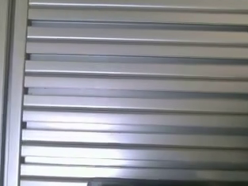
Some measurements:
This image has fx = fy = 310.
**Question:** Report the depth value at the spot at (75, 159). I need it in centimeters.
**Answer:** 35.0 cm

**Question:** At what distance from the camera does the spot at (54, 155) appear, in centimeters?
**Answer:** 35.1 cm

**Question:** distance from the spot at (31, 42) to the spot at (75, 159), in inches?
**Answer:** 5.8 in

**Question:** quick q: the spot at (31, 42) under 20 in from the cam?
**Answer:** Yep

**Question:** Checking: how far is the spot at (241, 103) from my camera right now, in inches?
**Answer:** 14.1 in

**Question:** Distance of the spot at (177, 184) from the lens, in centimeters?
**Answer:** 34.2 cm

